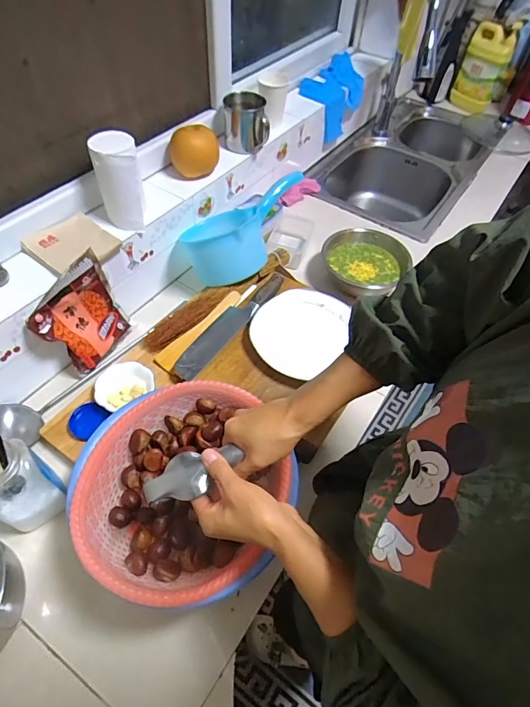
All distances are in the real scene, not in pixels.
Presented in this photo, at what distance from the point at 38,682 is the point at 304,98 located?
1311mm

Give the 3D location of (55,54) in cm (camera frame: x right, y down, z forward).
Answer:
(-30.9, -43.9, 61.7)

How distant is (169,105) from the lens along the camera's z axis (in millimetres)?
848

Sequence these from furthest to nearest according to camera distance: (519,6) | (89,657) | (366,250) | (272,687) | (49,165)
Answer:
1. (519,6)
2. (272,687)
3. (366,250)
4. (49,165)
5. (89,657)

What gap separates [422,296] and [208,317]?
0.47 meters

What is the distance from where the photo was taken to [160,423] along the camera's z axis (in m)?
0.57

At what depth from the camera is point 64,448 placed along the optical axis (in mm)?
610

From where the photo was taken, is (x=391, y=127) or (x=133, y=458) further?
(x=391, y=127)

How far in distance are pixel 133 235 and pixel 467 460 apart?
66.1 cm

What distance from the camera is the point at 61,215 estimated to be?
706mm

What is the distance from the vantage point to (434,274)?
35.4 centimetres

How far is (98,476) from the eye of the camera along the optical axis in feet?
1.64

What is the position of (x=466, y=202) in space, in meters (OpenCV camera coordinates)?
(0.544, -0.402, 1.093)

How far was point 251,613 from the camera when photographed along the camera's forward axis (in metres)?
0.50

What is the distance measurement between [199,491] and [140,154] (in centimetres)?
69.2

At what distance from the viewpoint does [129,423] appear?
1.748ft

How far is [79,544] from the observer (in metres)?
0.42

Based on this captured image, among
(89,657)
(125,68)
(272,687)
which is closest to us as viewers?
(89,657)

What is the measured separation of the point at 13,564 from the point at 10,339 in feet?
1.06

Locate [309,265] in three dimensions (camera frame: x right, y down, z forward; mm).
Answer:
(106, -204, 944)

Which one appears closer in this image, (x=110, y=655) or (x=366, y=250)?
(x=110, y=655)

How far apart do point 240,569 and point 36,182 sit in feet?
2.16
